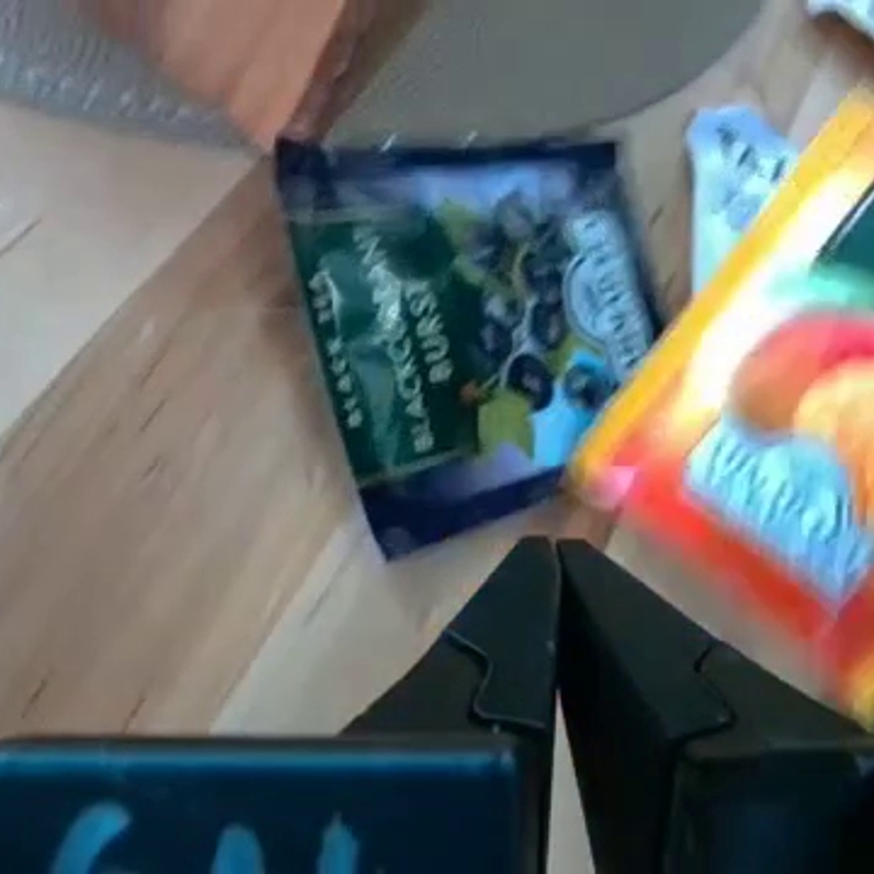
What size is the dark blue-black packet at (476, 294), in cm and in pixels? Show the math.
Physical span ≈ 6.7 cm
Edges: (441, 149), (527, 503)
Span in the image = √((527 − 441)² + (503 − 149)²) = 364 px
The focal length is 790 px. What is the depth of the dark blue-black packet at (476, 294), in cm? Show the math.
Depth = focal length × physical span / span in the image = 790 × 6.7 / 364 = 14.5 cm
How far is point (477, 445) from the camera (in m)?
0.13
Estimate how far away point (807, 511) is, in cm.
13.8
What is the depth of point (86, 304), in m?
0.11
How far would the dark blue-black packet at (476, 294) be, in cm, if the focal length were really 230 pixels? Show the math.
Depth = focal length × physical span / span in the image = 230 × 6.7 / 364 = 4.2 cm
